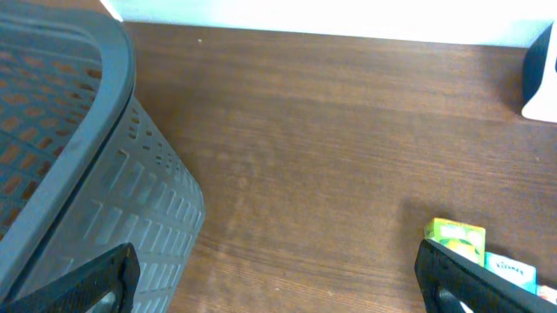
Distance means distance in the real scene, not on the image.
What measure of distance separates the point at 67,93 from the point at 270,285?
31.9cm

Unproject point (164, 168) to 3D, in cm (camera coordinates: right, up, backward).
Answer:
(-10.4, -1.0, -25.5)

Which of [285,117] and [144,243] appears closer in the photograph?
[144,243]

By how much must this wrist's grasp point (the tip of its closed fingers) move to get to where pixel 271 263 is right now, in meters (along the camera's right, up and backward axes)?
(-0.009, -0.108, -0.284)

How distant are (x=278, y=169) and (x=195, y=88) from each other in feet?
0.753

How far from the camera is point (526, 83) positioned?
0.424 metres

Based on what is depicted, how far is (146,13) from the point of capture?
0.600 meters

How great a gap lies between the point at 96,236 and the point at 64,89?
17.6 centimetres

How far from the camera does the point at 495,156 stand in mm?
398

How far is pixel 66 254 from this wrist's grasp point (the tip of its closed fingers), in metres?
0.139

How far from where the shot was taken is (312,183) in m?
0.417

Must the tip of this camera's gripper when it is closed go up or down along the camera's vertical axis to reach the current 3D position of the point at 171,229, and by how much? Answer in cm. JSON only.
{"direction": "down", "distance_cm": 4.2}

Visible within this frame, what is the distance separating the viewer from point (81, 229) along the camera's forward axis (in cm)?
16.7

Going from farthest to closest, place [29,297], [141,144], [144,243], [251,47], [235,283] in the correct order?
[251,47], [235,283], [144,243], [141,144], [29,297]

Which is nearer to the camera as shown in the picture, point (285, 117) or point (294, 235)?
point (294, 235)

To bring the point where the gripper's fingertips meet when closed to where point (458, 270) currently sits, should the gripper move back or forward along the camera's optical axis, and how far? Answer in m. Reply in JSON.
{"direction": "back", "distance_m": 0.021}

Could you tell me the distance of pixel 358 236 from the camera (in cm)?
37.8

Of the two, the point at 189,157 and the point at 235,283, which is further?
the point at 189,157

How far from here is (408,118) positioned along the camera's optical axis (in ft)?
1.445

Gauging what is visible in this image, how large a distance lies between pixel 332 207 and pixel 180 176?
212 millimetres

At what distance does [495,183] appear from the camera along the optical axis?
0.384m

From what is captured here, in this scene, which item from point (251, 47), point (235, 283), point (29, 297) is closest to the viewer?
point (29, 297)

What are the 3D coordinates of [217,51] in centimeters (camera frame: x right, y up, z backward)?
(-12.1, 20.7, -55.2)

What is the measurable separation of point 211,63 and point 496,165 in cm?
50.0

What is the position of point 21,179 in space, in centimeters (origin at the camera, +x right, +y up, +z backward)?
(-33.7, -2.9, -36.6)

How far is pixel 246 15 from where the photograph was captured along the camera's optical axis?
544 millimetres

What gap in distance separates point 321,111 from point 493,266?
304 millimetres
